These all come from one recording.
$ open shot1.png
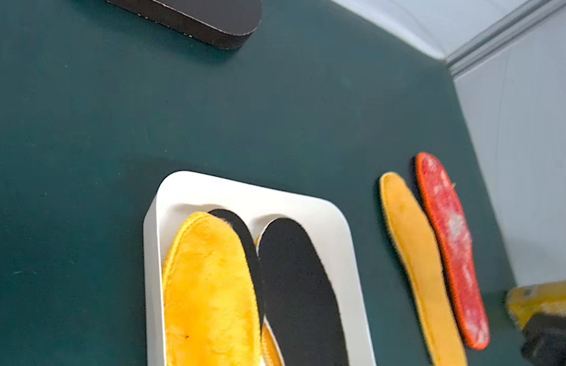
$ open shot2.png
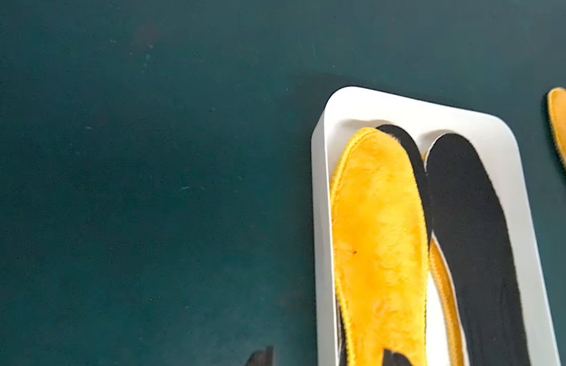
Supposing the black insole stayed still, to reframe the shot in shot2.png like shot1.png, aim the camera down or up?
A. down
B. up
B
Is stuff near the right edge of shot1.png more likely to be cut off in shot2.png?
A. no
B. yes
B
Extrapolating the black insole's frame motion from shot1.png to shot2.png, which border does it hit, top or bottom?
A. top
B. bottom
A
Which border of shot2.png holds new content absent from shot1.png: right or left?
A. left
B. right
A
